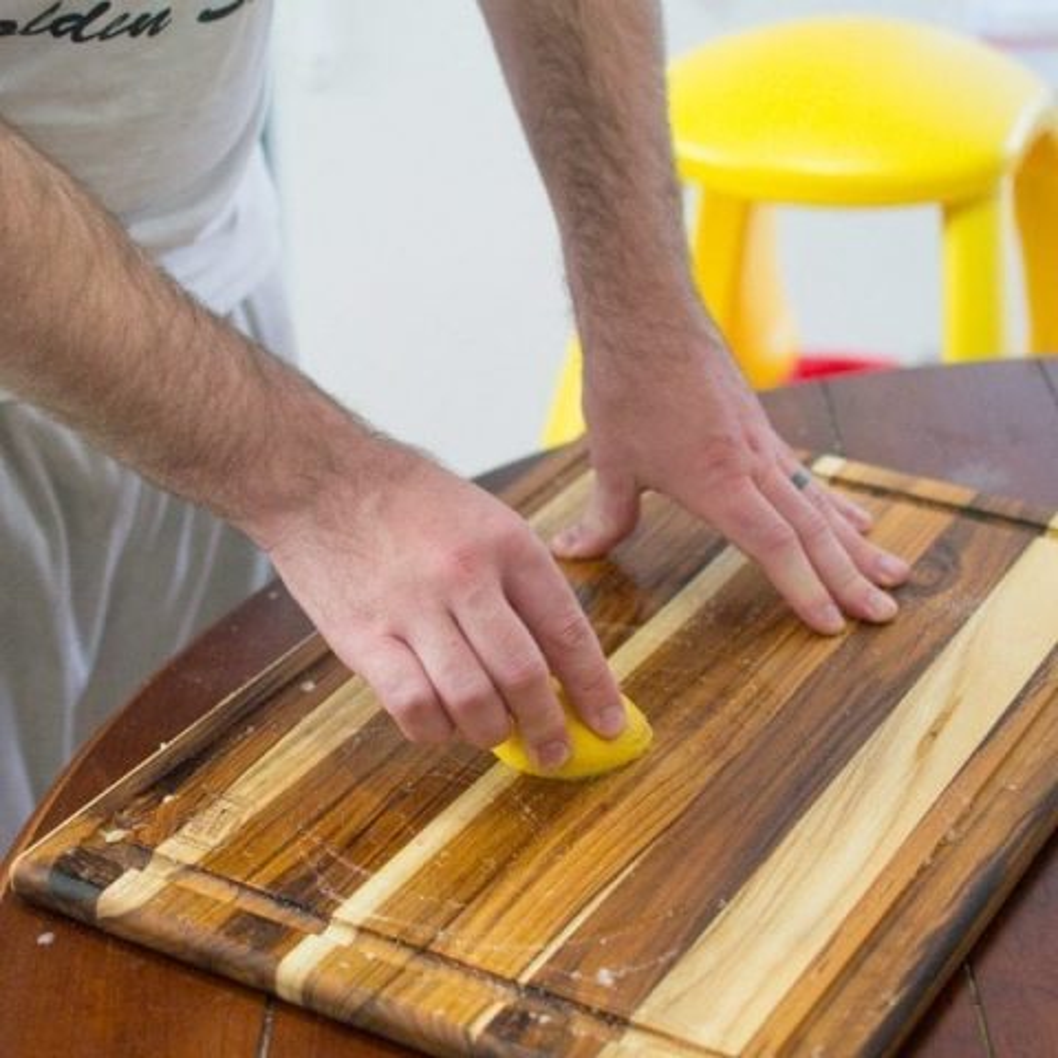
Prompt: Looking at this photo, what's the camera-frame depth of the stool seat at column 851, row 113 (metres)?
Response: 2.42

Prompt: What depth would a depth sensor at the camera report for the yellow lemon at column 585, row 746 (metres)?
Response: 1.53

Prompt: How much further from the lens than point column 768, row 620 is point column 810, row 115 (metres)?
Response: 0.75

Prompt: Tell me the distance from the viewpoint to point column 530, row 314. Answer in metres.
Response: 3.34

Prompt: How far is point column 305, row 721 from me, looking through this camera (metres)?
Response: 1.61

